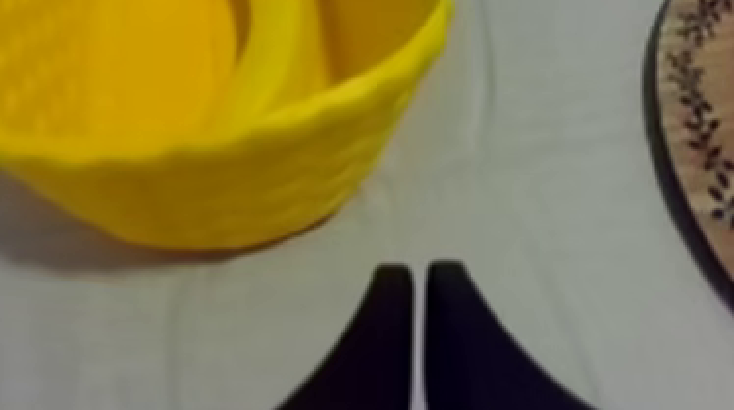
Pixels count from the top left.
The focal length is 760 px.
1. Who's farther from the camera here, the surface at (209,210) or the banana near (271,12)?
The banana near (271,12).
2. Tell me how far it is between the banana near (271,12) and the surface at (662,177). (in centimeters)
22.0 cm.
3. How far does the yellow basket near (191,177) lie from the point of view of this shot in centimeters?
25.3 cm.
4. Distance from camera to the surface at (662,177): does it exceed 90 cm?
No.
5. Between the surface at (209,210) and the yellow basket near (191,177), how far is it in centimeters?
3.3 cm.
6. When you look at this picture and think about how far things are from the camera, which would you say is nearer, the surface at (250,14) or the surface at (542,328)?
The surface at (542,328).
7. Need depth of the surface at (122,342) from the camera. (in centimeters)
33.0 cm.
